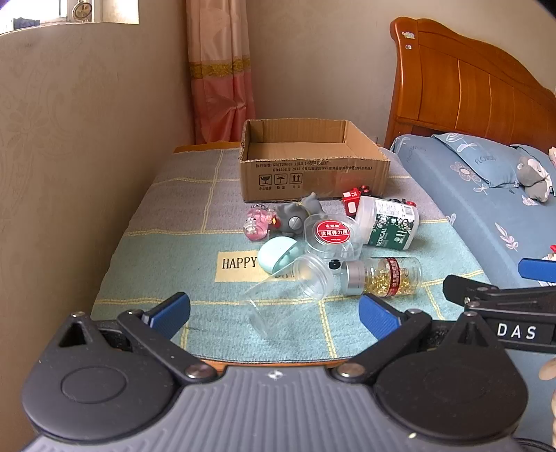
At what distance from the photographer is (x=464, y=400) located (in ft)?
0.128

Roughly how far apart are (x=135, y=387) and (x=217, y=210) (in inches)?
14.96

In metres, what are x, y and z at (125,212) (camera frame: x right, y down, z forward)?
(-0.305, -0.044, 0.462)

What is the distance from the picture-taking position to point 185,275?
0.314m

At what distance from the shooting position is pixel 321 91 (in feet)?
3.690

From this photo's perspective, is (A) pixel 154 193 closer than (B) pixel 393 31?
Yes

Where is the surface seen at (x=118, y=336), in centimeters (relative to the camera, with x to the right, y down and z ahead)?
(-6.0, 3.9, 8.0)

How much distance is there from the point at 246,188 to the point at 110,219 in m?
0.262

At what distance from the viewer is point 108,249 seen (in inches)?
15.60

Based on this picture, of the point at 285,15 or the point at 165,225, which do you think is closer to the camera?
the point at 165,225

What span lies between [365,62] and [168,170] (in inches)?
42.83

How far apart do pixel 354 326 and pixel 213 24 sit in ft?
3.016

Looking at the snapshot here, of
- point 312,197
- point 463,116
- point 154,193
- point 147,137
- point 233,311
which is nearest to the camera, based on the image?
point 233,311

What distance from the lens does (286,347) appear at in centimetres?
24.3

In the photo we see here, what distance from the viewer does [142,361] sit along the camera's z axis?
59 millimetres

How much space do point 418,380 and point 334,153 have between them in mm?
562

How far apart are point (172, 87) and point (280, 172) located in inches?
22.66

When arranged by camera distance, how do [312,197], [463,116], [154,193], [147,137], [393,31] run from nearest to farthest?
[312,197]
[154,193]
[147,137]
[393,31]
[463,116]

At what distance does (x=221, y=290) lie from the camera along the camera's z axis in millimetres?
298

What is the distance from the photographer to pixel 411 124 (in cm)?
103.5

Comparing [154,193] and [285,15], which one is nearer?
[154,193]

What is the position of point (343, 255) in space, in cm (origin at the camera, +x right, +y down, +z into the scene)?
(8.1, 2.6, 30.1)

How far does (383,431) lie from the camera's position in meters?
0.038
